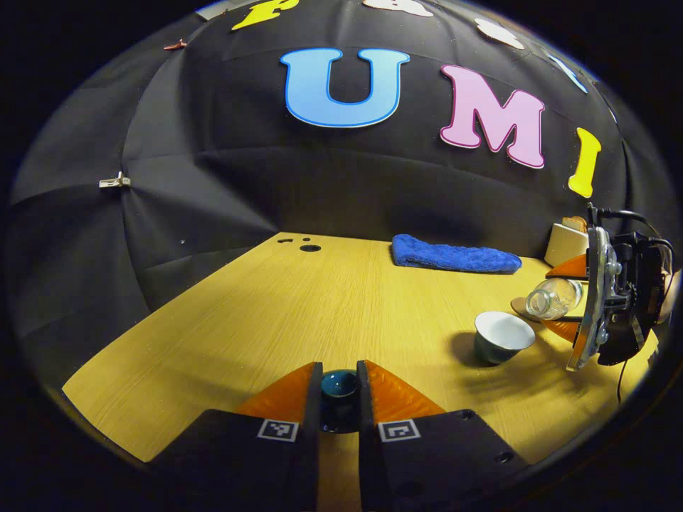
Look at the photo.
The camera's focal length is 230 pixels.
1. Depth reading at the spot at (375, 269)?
0.477 m
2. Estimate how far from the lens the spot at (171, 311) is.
0.250 m
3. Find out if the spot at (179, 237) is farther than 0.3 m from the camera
yes
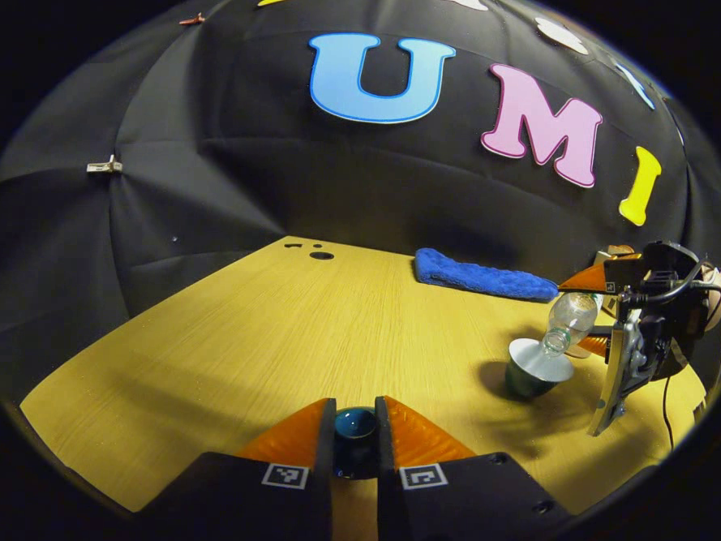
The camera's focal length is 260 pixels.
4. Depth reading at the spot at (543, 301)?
0.470 m
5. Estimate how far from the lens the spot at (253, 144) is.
0.535 m
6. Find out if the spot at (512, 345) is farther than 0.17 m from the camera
yes
